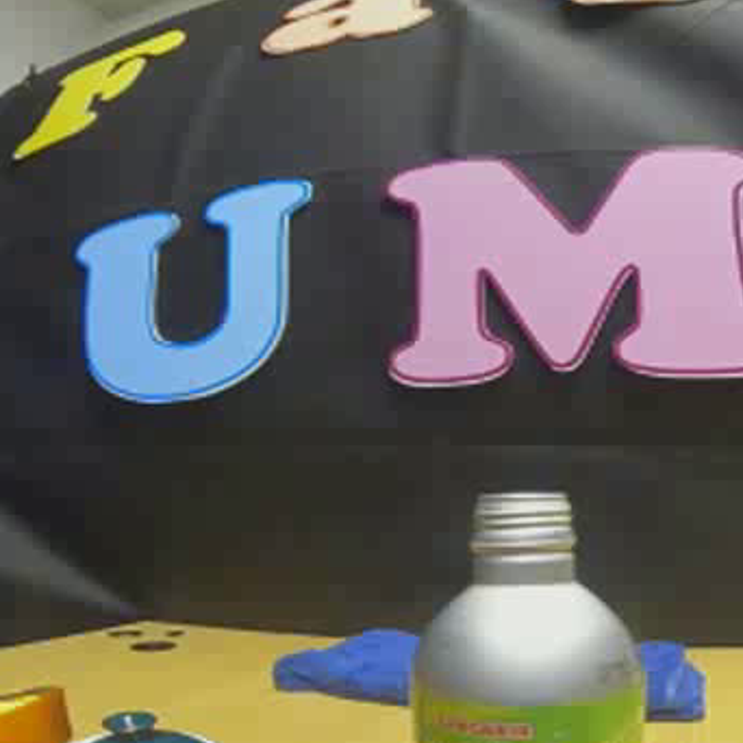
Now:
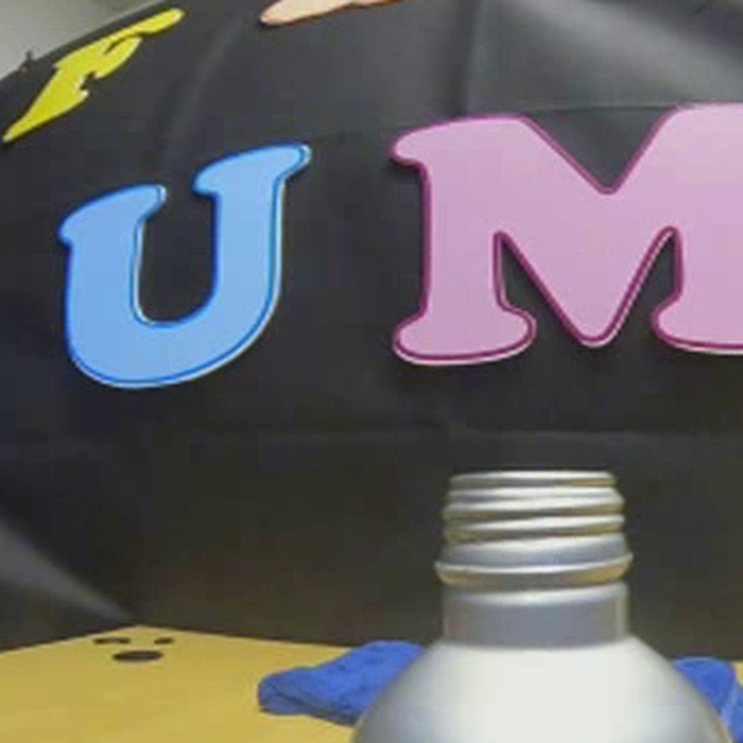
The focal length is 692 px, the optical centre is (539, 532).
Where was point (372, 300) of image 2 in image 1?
[370, 327]
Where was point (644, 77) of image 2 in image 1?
[614, 119]
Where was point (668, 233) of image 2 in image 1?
[629, 270]
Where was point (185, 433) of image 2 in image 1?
[195, 442]
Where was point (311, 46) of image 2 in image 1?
[310, 79]
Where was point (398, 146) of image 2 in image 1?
[393, 185]
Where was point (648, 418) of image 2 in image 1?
[608, 433]
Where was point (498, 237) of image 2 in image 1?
[481, 273]
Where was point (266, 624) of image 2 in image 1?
[267, 618]
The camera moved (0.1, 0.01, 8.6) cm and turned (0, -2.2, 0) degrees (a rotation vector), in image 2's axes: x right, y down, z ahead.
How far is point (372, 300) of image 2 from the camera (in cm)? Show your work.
In image 1: (370, 327)
Lens distortion: too large to triangulate
Depth ≈ 57.5 cm
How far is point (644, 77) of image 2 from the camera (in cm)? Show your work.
In image 1: (614, 119)
Lens distortion: too large to triangulate
Depth ≈ 49.8 cm
